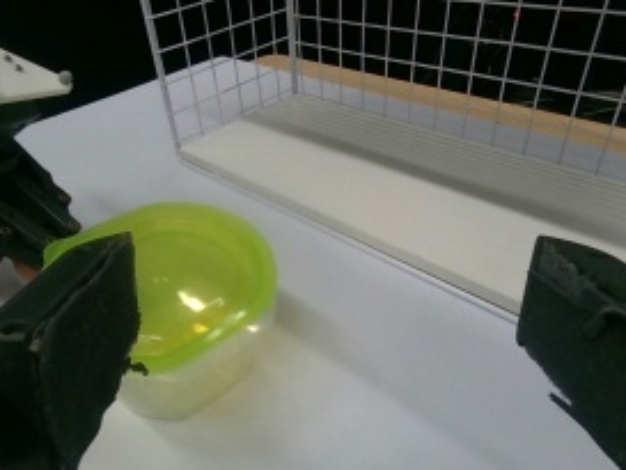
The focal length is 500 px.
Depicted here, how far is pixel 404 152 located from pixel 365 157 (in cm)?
3.2

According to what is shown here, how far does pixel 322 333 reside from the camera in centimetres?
27.2

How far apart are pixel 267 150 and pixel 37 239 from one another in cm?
20.9

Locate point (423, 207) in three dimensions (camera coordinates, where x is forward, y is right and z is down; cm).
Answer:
(34.1, 7.3, -1.8)

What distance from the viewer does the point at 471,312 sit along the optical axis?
11.07 inches

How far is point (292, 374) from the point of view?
25.0cm

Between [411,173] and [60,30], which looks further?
[60,30]

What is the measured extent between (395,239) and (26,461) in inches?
10.57

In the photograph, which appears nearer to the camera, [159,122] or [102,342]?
[102,342]

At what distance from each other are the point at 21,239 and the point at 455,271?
23.7 centimetres

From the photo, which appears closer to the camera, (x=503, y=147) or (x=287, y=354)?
(x=287, y=354)

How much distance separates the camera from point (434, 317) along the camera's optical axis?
0.915 ft

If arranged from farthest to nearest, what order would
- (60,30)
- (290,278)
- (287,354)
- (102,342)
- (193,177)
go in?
1. (60,30)
2. (193,177)
3. (290,278)
4. (287,354)
5. (102,342)

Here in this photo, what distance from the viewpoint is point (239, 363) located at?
240mm

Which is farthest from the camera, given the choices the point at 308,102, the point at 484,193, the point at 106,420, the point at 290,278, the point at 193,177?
the point at 308,102

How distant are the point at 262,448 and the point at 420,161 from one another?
0.825 ft

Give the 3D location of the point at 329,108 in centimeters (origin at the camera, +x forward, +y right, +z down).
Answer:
(48.3, 1.5, -12.1)

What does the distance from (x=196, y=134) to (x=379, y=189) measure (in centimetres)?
21.2

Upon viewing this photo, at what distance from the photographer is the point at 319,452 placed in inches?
8.51

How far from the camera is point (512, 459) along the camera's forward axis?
8.36 inches

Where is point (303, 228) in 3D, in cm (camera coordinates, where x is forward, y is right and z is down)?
(35.2, -0.7, -0.5)

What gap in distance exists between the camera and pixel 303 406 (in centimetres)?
23.5

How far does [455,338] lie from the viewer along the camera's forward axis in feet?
0.874
